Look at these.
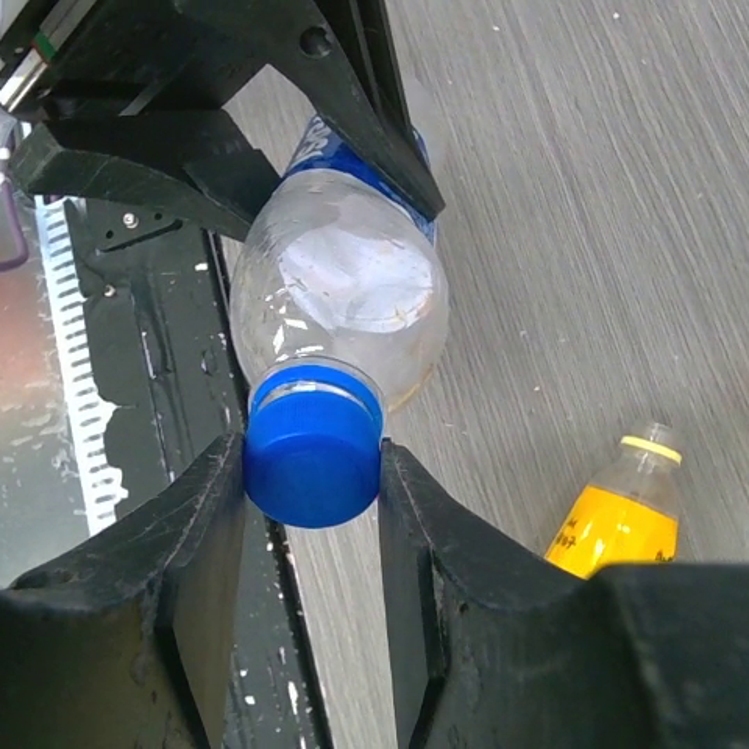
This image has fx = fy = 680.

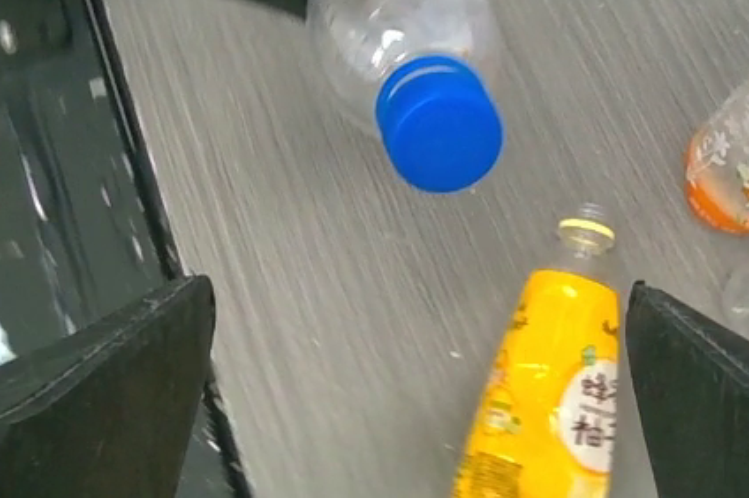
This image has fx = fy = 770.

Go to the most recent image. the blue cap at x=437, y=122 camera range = 0.188 m
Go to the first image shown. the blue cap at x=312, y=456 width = 0.027 m
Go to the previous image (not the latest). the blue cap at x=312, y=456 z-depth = 0.132 m
